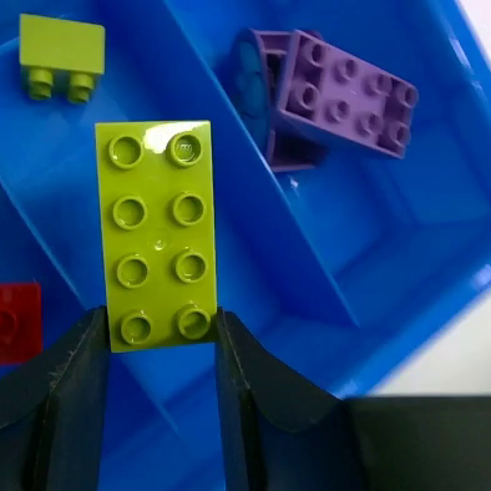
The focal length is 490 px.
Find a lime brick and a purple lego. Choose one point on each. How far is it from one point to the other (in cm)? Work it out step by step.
Lime brick: pixel (153, 165), depth ≈ 12.7 cm
Purple lego: pixel (332, 91), depth ≈ 18.2 cm
Gap across the image ≈ 7.4 cm
Depth gap = 18.2 − 12.7 = 5.5 cm
Straight-line distance = √(gap across the image² + depth gap²) = √(7.4² + 5.5²) = 9.2 cm
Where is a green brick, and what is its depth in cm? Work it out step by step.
Pixel: (62, 52)
Edges: (20, 55), (103, 63)
Size in the image = √((103 − 20)² + (63 − 55)²) = 83 px
True size ≈ 3.1 cm
Distance from the camera = focal length × true size / size in the image = 490 × 3.1 / 83 = 18.3 cm
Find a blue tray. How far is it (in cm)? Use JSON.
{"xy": [353, 256], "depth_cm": 25.7}
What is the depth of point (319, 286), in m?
0.203
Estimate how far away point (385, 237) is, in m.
0.259
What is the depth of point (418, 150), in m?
0.220
